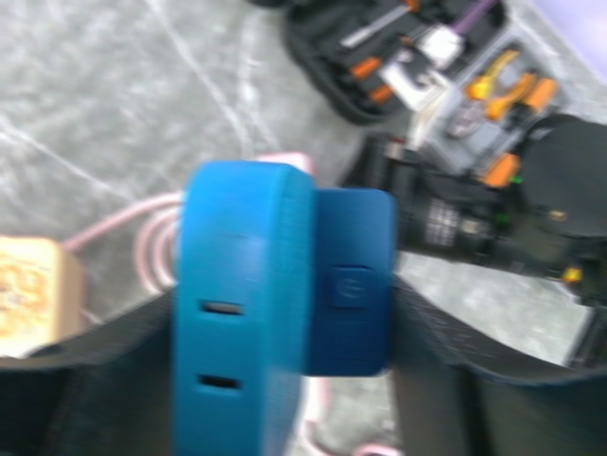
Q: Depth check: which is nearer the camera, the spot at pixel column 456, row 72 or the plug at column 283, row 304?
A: The plug at column 283, row 304
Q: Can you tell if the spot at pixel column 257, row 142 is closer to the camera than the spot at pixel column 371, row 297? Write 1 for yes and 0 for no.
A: 0
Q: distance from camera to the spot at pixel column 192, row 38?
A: ~383 millimeters
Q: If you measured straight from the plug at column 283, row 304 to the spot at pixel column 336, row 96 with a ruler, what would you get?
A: ~335 millimeters
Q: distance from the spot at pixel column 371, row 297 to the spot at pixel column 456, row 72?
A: ~406 millimeters
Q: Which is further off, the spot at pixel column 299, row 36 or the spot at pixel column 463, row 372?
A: The spot at pixel column 299, row 36
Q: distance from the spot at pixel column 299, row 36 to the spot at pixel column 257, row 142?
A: ~117 millimeters
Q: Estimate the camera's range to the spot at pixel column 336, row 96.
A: ~388 millimeters
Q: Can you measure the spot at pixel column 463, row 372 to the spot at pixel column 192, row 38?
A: ~397 millimeters
